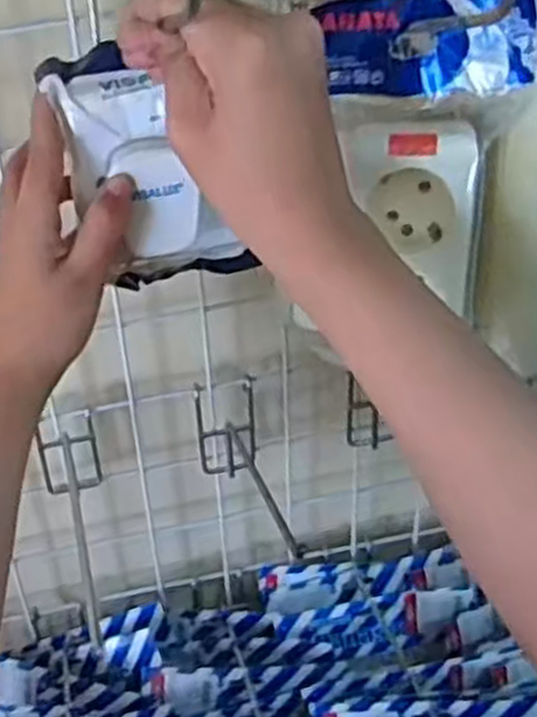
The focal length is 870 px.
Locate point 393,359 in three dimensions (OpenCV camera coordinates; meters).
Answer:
(0.044, 0.001, 0.321)

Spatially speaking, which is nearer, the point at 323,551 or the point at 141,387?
the point at 141,387

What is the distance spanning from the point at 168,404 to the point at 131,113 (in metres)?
0.25

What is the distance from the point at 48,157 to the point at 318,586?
0.42 m

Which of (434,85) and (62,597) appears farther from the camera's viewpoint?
(62,597)

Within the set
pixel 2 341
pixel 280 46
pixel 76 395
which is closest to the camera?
pixel 280 46

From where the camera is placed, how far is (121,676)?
63.9 cm

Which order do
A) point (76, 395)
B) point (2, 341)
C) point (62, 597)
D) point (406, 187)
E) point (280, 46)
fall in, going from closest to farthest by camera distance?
point (280, 46) < point (2, 341) < point (406, 187) < point (76, 395) < point (62, 597)

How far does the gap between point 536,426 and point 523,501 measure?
26 millimetres

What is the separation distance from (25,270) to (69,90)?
0.09 metres

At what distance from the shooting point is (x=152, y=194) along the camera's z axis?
0.41 m

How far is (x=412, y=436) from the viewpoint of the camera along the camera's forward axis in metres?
0.33

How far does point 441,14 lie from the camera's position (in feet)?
1.27

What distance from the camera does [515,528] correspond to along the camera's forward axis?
30.7cm

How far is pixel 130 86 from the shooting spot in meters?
0.41

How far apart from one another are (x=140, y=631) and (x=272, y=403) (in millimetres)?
200

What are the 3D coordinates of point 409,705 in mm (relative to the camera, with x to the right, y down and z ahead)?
(90, 224, 559)

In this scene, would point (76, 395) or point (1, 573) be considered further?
point (76, 395)

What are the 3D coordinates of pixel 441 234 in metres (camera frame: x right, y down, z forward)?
(0.077, -0.055, 0.412)

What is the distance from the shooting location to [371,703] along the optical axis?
0.56 m

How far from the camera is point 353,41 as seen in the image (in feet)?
1.27

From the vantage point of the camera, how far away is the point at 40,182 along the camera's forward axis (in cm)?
39.5

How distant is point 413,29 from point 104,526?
1.351ft
